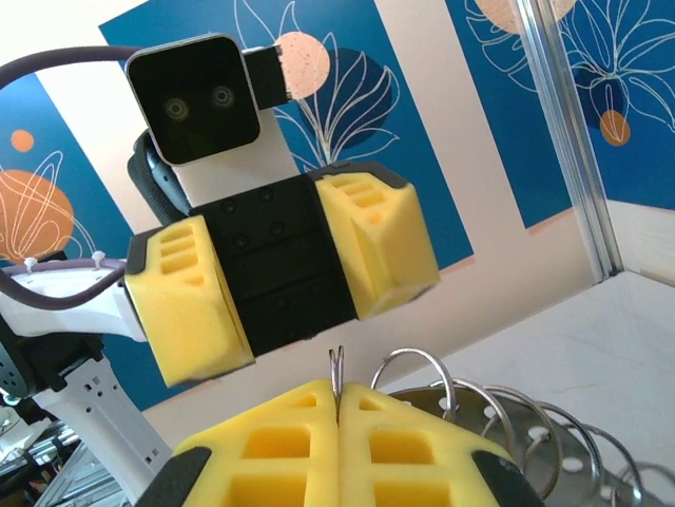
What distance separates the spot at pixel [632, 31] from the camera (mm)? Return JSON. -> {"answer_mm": 546}
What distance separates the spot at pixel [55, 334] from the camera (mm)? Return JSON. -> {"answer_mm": 404}
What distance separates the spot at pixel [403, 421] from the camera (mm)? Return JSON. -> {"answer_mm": 72}
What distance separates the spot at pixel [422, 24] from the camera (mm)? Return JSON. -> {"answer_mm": 680}
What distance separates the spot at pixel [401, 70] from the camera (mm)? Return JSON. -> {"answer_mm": 695}
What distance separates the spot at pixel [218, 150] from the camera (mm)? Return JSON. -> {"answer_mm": 171}
